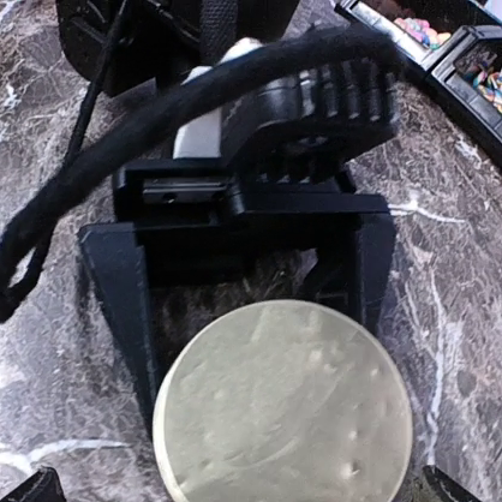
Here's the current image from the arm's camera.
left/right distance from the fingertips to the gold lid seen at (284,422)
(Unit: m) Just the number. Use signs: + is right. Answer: 0.014
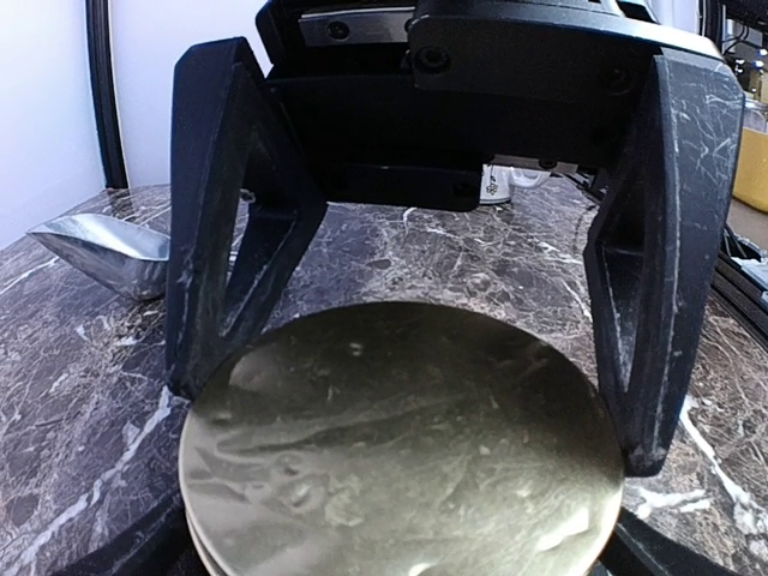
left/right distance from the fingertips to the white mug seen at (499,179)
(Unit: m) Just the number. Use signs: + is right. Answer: 0.118
